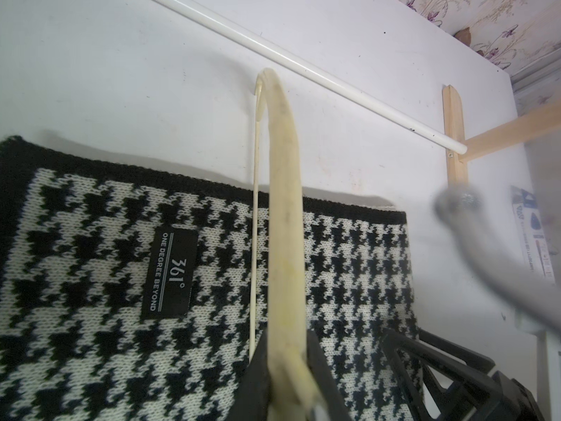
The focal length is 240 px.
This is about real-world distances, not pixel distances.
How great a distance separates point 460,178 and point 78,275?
441 millimetres

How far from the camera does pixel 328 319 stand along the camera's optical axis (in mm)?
204

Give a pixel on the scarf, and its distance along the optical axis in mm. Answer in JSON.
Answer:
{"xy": [102, 273], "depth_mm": 154}

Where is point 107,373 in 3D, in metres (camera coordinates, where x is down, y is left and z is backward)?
(0.091, 0.103, -0.146)

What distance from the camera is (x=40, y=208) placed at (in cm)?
14.8

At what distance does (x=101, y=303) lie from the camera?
15.1cm

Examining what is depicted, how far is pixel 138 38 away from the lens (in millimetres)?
211

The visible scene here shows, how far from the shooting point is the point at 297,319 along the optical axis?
0.245 ft

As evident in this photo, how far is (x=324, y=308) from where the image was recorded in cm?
20.4

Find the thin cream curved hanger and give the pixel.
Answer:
(281, 182)

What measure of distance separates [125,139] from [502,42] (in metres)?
0.711

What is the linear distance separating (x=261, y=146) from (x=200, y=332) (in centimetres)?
15.9

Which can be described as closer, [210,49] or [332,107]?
[210,49]

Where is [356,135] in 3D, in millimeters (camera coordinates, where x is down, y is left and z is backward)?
(-87, -95, -289)

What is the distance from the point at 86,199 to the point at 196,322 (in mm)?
104

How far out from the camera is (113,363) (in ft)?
0.484

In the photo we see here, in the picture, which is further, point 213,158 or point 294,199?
point 213,158

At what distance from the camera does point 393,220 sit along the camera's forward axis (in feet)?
0.822

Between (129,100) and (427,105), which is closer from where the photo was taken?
(129,100)
